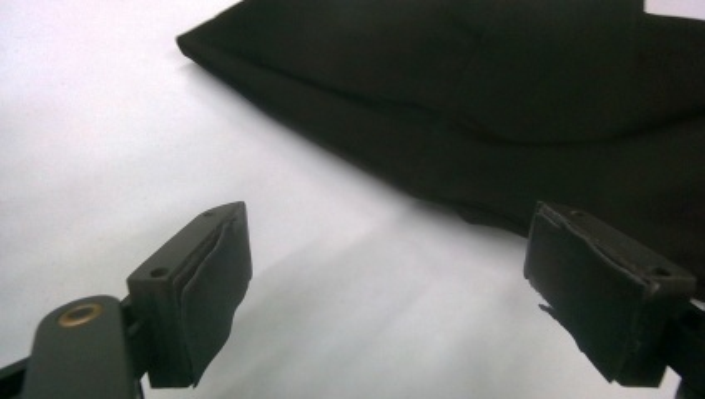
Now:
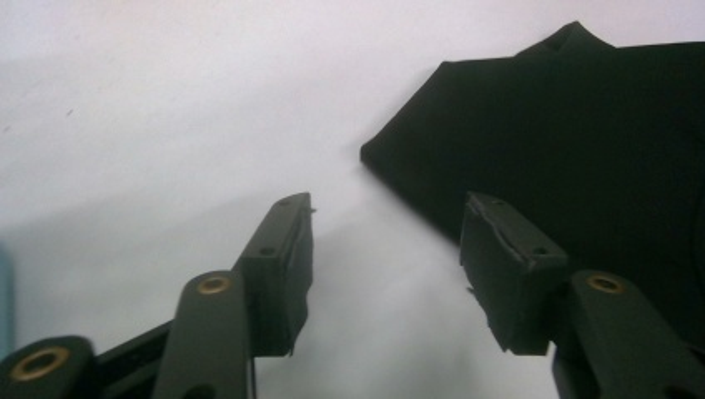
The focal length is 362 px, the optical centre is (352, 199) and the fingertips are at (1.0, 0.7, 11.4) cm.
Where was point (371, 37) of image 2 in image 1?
out of view
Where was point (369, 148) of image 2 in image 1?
[194, 42]
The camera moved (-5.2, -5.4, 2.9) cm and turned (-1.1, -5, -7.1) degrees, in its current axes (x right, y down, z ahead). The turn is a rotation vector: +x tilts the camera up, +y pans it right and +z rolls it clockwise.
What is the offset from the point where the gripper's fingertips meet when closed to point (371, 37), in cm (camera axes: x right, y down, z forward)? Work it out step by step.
Same point in image 1: out of view, so can't triangulate
Depth by eye: about 17.4 cm
Right of the camera = (x - centre x) * depth / focal length = (371 - 352) * 17.4 / 362 = 0.9 cm
Down from the camera = (y - centre y) * depth / focal length = (37 - 199) * 17.4 / 362 = -7.8 cm
Offset = (right, down, depth) - fingertips = (0.9, -7.8, 17.4) - (1.0, 0.7, 11.4) = (-0.1, -8.5, 6.0) cm
Between the fingers? no
